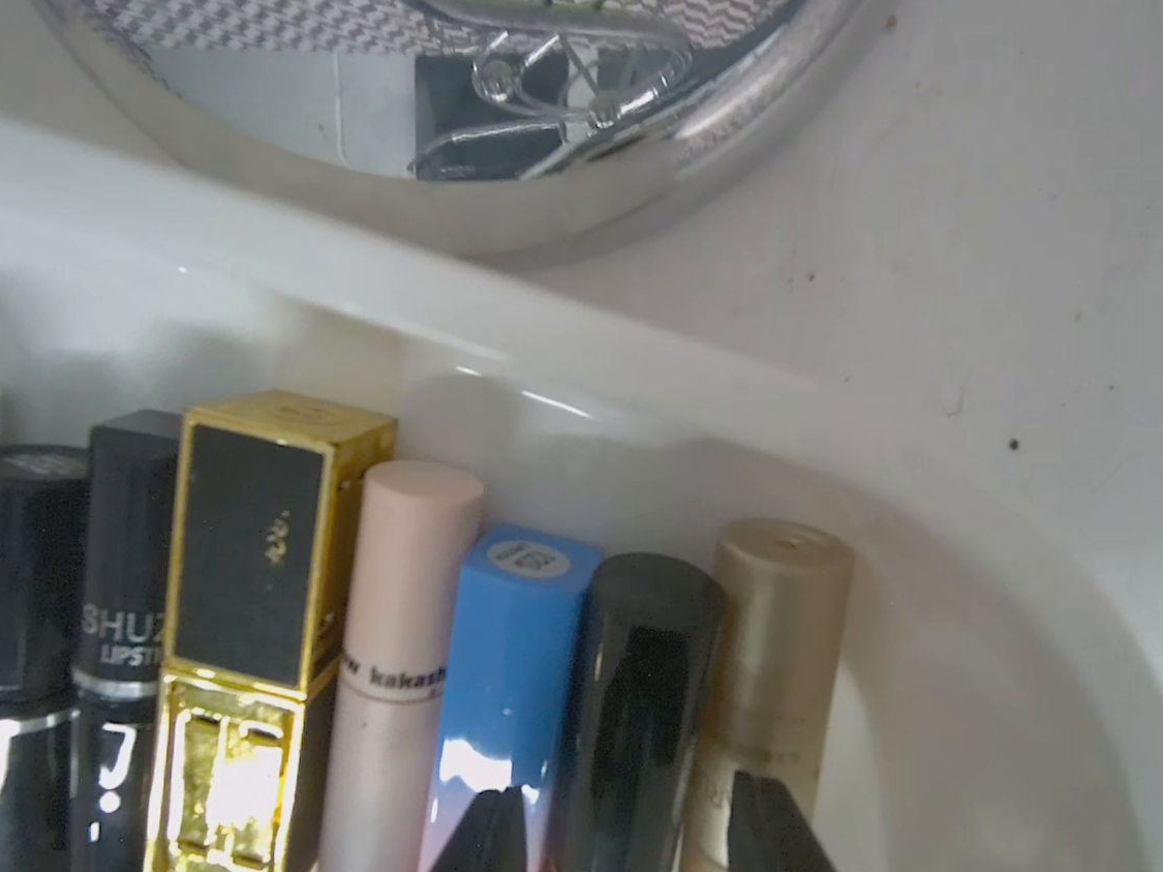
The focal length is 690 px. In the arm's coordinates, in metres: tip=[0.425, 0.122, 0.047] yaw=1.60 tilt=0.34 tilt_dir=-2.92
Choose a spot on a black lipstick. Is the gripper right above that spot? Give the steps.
Black lipstick: pixel (645, 681)
Where the gripper would land: (620, 773)
Error right in the picture ≈ 0.003 m
Error up in the picture ≈ 0.014 m
Picture right, in the arm's axes = (cos(yaw), sin(yaw)) = (cos(1.60), sin(1.60)) = (-0.029, 1.000)
Picture up, in the arm's axes = (-sin(yaw), cos(yaw)) = (-1.000, -0.029)
Move = error right × picture right + error up × picture up = 0.003 × (-0.029, 1.000) + 0.014 × (-1.000, -0.029) = (-0.014, 0.003) m
Goal = tip + move = (0.425, 0.122) + (-0.014, 0.003) = (0.411, 0.125) m
Distance to move = √((-0.014)² + 0.003²) = 0.014 m
Lined up (within 0.02 m)? 0.014 < 0.02, so yes
